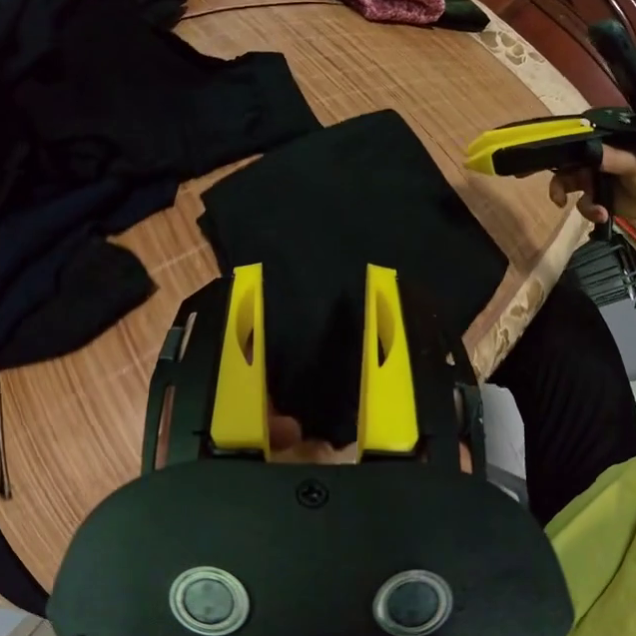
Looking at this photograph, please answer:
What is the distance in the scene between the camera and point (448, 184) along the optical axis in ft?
1.053

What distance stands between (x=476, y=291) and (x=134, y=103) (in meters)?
0.483

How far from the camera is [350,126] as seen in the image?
0.939 feet

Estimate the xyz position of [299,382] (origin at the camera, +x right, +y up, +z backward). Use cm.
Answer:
(-1.7, -6.1, -26.2)

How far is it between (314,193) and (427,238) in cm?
14.2

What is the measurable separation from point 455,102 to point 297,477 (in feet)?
2.267

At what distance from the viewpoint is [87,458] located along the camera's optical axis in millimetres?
216

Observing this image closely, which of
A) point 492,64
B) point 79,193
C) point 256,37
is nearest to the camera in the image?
point 79,193

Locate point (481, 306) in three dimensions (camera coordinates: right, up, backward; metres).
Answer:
(0.206, 0.010, -0.321)

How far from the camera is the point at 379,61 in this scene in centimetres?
41.7

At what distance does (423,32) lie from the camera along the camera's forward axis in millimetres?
507

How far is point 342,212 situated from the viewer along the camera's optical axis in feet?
0.909

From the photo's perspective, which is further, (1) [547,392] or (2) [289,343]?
(1) [547,392]

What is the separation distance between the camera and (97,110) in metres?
0.190

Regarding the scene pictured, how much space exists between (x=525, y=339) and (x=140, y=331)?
24.86 inches

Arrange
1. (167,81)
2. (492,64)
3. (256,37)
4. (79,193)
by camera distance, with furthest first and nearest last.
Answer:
(492,64)
(256,37)
(167,81)
(79,193)

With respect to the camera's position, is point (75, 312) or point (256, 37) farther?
point (256, 37)

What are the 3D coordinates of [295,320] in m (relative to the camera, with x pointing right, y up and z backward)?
(-0.021, -0.003, -0.262)

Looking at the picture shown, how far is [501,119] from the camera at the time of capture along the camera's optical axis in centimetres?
47.7

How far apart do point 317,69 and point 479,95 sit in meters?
0.433

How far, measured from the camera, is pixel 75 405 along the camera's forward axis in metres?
0.223

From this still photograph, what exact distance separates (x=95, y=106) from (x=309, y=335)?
344 mm
